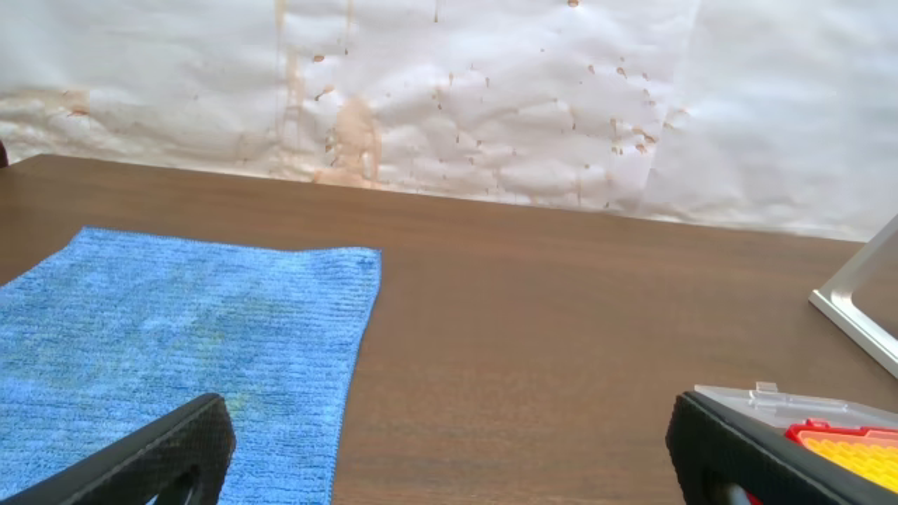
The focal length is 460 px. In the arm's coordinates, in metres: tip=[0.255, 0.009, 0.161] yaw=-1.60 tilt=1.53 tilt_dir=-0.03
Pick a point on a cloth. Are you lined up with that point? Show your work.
Cloth: pixel (167, 349)
Where the gripper would land if lowered straight down: below the picture
Offset right in the picture ≈ -0.189 m
Offset up in the picture ≈ 0.169 m
Picture right, in the arm's axes = (cos(yaw), sin(yaw)) = (cos(-1.60), sin(-1.60)) = (-0.029, -1.000)
Picture up, in the arm's axes = (-sin(yaw), cos(yaw)) = (1.000, -0.029)
Move = offset right × picture right + offset up × picture up = -0.189 × (-0.029, -1.000) + 0.169 × (1.000, -0.029) = (0.174, 0.184) m
Goal = tip + move = (0.255, 0.009) + (0.174, 0.184) = (0.429, 0.193) m
Length of the move = √(0.174² + 0.184²) = 0.253 m
Lined up (within 0.02 m)? 0.253 ≥ 0.02, so no
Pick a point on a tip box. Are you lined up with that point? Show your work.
Tip box: pixel (828, 435)
Where the gripper would land if lowered straight down: below the picture
Offset right in the picture ≈ 0.221 m
Offset up in the picture ≈ 0.114 m
Picture right, in the arm's axes = (cos(yaw), sin(yaw)) = (cos(-1.60), sin(-1.60)) = (-0.029, -1.000)
Picture up, in the arm's axes = (-sin(yaw), cos(yaw)) = (1.000, -0.029)
Move = offset right × picture right + offset up × picture up = 0.221 × (-0.029, -1.000) + 0.114 × (1.000, -0.029) = (0.108, -0.224) m
Goal = tip + move = (0.255, 0.009) + (0.108, -0.224) = (0.363, -0.215) m
Length of the move = √(0.108² + (-0.224)²) = 0.249 m
Lined up (within 0.02 m)? 0.249 ≥ 0.02, so no
